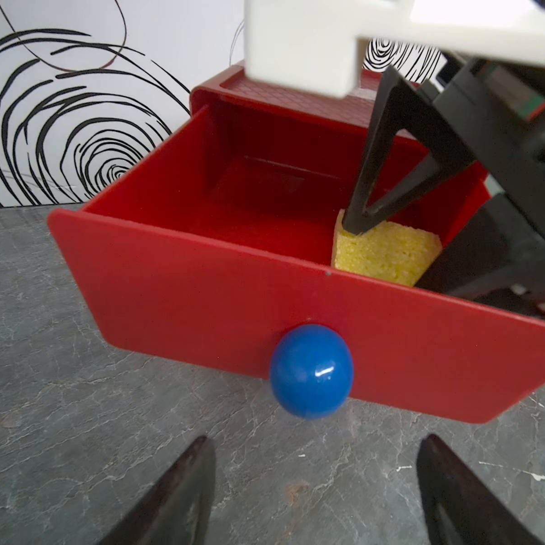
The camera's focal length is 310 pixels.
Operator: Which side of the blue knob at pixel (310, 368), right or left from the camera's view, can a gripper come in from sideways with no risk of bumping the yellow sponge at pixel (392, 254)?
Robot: left
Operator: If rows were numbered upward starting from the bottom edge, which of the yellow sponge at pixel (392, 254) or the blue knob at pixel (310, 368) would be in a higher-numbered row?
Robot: the yellow sponge
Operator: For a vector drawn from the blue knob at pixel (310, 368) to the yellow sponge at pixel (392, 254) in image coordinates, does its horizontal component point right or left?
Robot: right
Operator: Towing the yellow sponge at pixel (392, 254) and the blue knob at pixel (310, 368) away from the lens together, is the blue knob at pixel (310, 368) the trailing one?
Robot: yes
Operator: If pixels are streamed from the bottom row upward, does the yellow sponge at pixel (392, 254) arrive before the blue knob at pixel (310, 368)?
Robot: no
